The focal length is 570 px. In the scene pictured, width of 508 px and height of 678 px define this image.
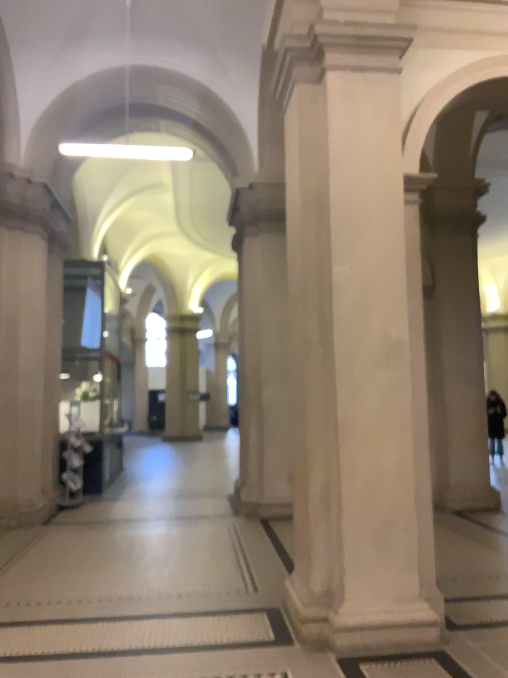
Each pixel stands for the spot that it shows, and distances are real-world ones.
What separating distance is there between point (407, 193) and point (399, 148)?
35 centimetres

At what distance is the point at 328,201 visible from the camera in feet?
13.1

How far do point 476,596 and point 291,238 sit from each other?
3139 mm

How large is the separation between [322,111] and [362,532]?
9.62 feet

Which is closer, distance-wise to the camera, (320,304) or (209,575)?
(320,304)

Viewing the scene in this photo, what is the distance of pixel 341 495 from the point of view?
3809 mm

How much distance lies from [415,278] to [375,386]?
0.88m

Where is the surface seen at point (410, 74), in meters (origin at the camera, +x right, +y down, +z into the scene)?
(1.21, -1.98, 4.38)

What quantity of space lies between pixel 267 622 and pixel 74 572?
1937 millimetres

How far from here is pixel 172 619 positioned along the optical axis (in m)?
3.99

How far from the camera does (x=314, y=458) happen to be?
13.3 feet

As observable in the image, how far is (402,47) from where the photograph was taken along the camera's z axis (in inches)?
165

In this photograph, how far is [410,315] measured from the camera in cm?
408

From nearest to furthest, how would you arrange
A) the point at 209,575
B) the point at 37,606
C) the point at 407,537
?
the point at 407,537, the point at 37,606, the point at 209,575

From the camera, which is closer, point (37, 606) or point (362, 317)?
point (362, 317)

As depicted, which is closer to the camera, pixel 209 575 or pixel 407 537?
pixel 407 537

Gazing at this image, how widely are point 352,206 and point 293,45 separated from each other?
141 centimetres

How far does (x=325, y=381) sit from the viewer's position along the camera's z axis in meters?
3.94

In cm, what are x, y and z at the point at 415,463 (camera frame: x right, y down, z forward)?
(116, 94, 404)

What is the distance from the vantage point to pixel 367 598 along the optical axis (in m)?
3.70

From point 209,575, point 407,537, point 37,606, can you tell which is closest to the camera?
point 407,537

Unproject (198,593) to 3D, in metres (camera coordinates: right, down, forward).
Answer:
(-0.43, 2.06, 4.48)

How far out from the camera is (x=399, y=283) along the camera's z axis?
4.03 metres
